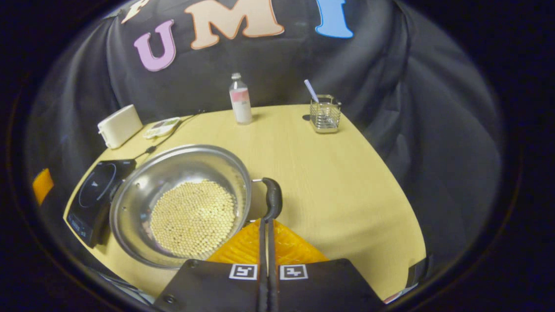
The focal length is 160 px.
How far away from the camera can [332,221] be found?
0.751 ft

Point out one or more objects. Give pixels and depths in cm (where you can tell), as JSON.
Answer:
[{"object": "cooktop", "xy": [95, 196]}, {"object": "pot", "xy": [182, 204], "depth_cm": 25.1}]

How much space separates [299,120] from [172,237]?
0.511 m

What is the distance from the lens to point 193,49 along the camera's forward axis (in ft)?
1.468

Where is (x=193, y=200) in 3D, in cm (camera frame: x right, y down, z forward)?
(-15.6, 9.5, 26.1)

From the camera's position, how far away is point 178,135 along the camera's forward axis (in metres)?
0.513

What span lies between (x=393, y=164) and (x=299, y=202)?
769 mm

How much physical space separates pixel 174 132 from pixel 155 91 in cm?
32.6

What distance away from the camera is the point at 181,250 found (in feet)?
0.571

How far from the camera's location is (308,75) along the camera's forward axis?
0.558 metres

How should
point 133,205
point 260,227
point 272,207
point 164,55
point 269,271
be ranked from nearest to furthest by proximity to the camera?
point 269,271, point 260,227, point 272,207, point 133,205, point 164,55

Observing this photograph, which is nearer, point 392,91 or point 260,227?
point 260,227

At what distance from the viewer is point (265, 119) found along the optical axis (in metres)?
0.553

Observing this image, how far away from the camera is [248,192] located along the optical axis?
0.199m

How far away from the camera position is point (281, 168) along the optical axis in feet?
1.125

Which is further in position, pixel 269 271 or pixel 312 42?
pixel 312 42

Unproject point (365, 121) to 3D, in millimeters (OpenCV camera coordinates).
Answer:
(440, -195, 687)

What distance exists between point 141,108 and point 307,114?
877 mm
